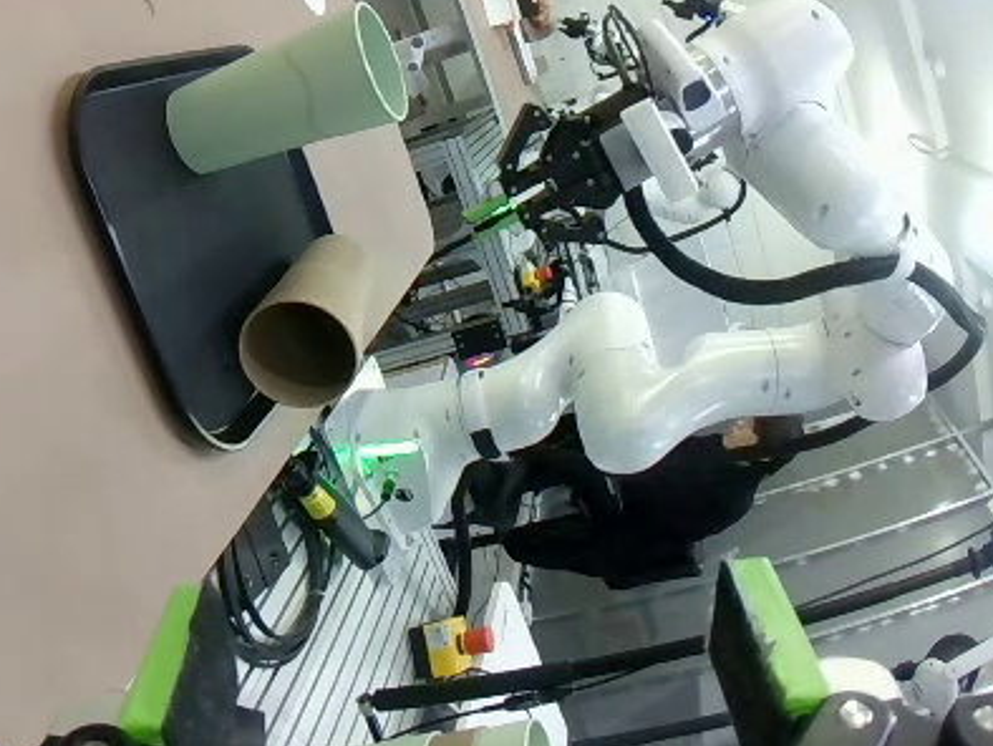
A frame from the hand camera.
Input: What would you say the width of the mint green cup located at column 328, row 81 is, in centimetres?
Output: Width-wise, the mint green cup located at column 328, row 81 comes in at 7.1 centimetres.
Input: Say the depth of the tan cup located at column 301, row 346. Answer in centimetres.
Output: The tan cup located at column 301, row 346 appears at a camera distance of 67.6 centimetres.
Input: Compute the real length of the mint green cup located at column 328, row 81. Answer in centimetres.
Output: The true length of the mint green cup located at column 328, row 81, not its pixel size, is 17.1 centimetres.
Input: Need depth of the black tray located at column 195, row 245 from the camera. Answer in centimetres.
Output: The range from the camera to the black tray located at column 195, row 245 is 62.6 centimetres.
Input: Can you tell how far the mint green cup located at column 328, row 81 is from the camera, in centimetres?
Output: Measured from the camera, the mint green cup located at column 328, row 81 is 58.5 centimetres away.
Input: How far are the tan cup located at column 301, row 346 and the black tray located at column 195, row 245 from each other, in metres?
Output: The distance of the tan cup located at column 301, row 346 from the black tray located at column 195, row 245 is about 0.113 metres.
